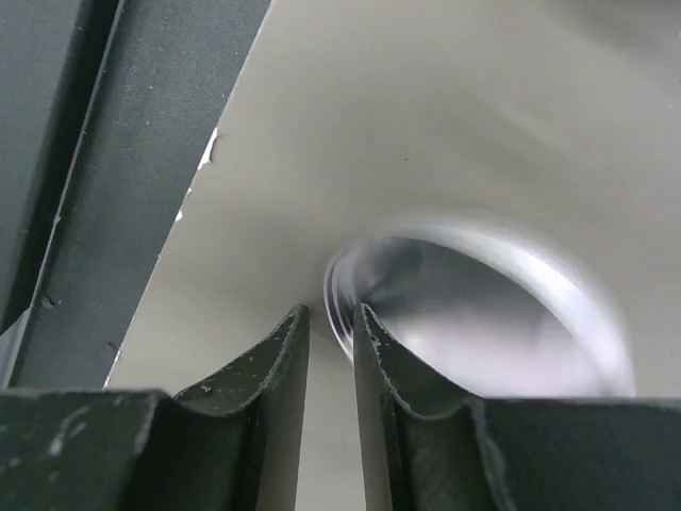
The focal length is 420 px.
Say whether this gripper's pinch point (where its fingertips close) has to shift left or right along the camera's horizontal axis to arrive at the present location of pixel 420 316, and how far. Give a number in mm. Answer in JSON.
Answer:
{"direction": "right", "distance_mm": 34}

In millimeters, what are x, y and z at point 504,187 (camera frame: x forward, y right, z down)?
(132, 52, -23)

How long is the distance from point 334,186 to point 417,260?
0.040 meters

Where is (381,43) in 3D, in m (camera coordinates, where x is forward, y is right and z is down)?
(0.113, 0.011, -0.059)

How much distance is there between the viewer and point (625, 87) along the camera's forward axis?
0.120 metres

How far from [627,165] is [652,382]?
99 mm

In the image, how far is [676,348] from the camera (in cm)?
16.4

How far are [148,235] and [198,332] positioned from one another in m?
0.039

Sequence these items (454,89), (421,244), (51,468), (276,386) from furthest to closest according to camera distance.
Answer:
(421,244) > (454,89) > (276,386) > (51,468)

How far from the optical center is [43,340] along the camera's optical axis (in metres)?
0.171

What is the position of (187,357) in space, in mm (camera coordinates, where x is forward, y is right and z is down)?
(158, -58, 37)

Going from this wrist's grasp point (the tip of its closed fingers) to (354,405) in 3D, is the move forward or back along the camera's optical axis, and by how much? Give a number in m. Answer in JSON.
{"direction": "forward", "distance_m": 0.022}

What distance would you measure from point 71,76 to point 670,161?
18.2 centimetres

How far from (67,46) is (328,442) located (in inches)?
6.61

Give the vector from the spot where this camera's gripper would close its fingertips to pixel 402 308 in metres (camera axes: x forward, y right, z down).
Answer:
(0.005, 0.027, -0.002)

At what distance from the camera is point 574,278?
14.8 centimetres

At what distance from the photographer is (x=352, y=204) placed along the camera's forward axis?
0.134 meters

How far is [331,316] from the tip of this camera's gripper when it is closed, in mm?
3

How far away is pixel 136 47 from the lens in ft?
0.393

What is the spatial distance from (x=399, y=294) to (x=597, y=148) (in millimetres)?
78

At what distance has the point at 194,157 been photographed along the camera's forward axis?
135 mm

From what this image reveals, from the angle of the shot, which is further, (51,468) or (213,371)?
(213,371)

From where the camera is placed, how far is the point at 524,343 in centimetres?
15.9

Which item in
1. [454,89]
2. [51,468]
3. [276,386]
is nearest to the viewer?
[51,468]

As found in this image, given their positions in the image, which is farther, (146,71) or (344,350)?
(344,350)

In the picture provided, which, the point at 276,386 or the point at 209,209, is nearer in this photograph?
the point at 276,386

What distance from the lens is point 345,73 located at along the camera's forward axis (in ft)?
0.383
